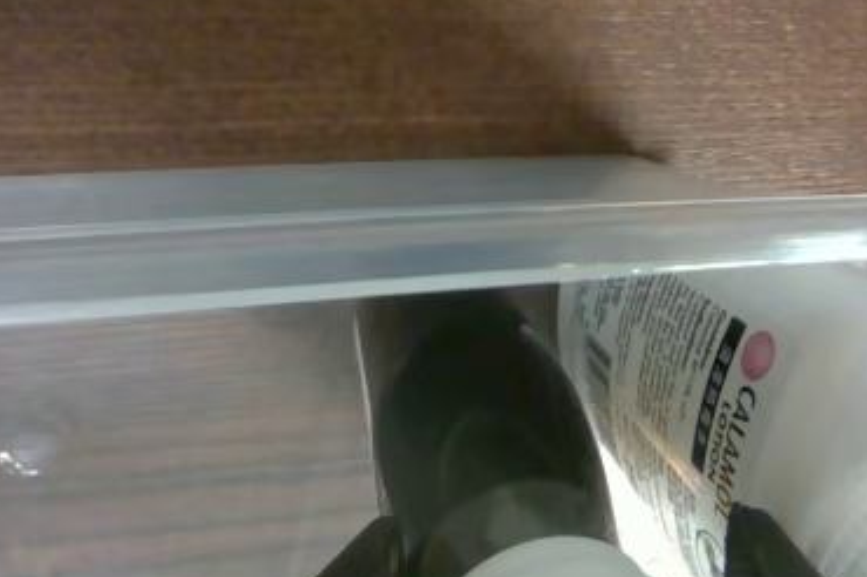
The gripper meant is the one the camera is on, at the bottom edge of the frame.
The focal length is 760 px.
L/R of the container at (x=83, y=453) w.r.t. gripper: left
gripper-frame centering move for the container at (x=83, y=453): 10.1 cm to the left / 3.4 cm down
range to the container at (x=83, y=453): 16.8 cm
